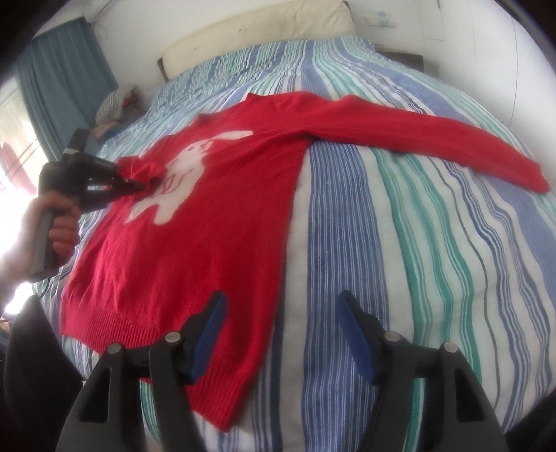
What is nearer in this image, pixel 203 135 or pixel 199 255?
pixel 199 255

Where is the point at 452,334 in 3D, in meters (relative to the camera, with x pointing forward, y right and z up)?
(0.088, 0.105, -0.059)

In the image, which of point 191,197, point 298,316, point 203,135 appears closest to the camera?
point 298,316

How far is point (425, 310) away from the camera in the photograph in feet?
0.337

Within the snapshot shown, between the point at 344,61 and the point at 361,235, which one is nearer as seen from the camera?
the point at 361,235

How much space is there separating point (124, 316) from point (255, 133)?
0.279 meters

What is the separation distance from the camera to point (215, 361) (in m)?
0.117

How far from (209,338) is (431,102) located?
1.339 feet

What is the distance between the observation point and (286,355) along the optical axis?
115 mm

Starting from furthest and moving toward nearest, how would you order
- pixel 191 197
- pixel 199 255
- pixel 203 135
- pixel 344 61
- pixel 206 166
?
pixel 344 61 > pixel 203 135 > pixel 206 166 > pixel 191 197 > pixel 199 255

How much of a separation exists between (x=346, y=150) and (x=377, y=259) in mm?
130

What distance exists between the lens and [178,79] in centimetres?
122.6

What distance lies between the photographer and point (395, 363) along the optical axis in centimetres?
5.7

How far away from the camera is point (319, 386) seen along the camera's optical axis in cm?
9.9

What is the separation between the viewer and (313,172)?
0.652 feet

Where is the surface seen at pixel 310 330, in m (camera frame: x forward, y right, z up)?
(0.119, 0.018, -0.055)

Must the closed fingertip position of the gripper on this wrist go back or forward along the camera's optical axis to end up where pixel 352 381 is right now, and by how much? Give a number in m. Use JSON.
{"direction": "back", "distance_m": 0.035}

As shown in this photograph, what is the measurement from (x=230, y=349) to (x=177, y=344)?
6.0 centimetres

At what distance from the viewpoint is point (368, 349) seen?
70 mm

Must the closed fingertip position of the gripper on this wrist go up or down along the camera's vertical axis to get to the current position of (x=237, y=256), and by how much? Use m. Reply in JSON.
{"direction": "up", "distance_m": 0.023}

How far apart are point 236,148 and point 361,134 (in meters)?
0.159

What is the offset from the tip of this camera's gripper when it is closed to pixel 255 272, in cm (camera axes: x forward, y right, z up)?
(1.5, -1.8, 1.3)

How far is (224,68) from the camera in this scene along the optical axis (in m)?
1.083

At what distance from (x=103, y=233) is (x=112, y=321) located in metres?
0.176

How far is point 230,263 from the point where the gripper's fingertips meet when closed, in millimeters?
47

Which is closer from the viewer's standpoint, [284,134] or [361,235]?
[361,235]

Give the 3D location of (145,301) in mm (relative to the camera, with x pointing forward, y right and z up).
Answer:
(152, -116, -54)
